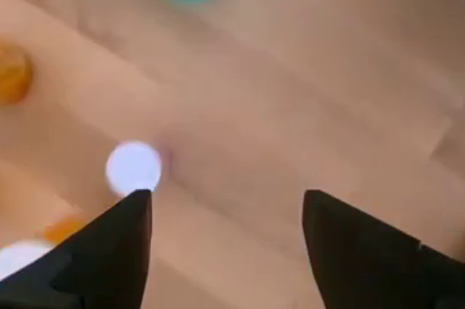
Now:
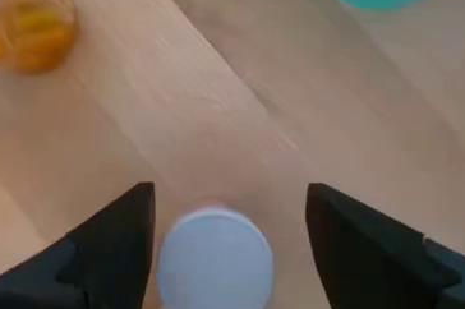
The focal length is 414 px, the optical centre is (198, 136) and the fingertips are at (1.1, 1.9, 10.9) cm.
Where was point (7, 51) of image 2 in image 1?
out of view
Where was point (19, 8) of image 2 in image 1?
out of view
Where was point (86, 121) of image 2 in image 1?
[56, 121]
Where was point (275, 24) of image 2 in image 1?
[146, 28]
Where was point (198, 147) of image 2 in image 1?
[125, 115]
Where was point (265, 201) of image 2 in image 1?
[176, 138]
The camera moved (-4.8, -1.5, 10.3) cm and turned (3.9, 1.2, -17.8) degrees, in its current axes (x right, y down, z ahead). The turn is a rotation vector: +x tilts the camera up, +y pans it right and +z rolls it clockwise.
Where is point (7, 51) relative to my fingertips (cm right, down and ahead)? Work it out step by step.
Same point in image 1: out of view, so can't triangulate
Depth by eye ≈ 12.8 cm
Right of the camera = (x − centre x) × depth ÷ focal length = (7 − 198) × 12.8 ÷ 414 = -5.9 cm
Down from the camera = (y − centre y) × depth ÷ focal length = (51 − 136) × 12.8 ÷ 414 = -2.6 cm
From the fingertips = (right, down, depth) − fingertips = (-5.9, -2.6, 12.8) − (1.1, 1.9, 10.9) = (-7.0, -4.5, 1.9) cm
Would the fingertips close on that exact spot? no
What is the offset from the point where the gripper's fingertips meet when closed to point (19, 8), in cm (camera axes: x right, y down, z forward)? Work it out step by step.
Same point in image 1: out of view, so can't triangulate
Depth by eye ≈ 11.4 cm
Right of the camera = (x − centre x) × depth ÷ focal length = (19 − 198) × 11.4 ÷ 414 = -4.9 cm
Down from the camera = (y − centre y) × depth ÷ focal length = (8 − 136) × 11.4 ÷ 414 = -3.5 cm
From the fingertips = (right, down, depth) − fingertips = (-4.9, -3.5, 11.4) − (1.1, 1.9, 10.9) = (-6.0, -5.4, 0.5) cm
Would the fingertips close on that exact spot? no
